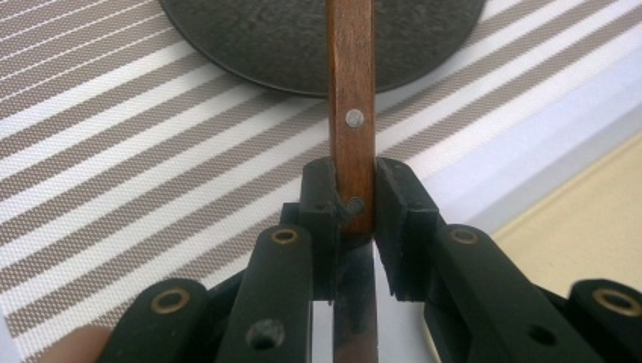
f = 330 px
Operator: How far away does point <530, 256> sit from the point where this was shot (mm)?
Robot: 181 mm.
Operator: Quick one: depth of the blade (mm)?
Robot: Close to 92 mm.
Operator: Report the depth value at point <130, 17>. [mm]
Robot: Estimated at 206 mm.
Operator: What's the camera depth reading for the wooden handle (mm)?
Robot: Estimated at 97 mm.
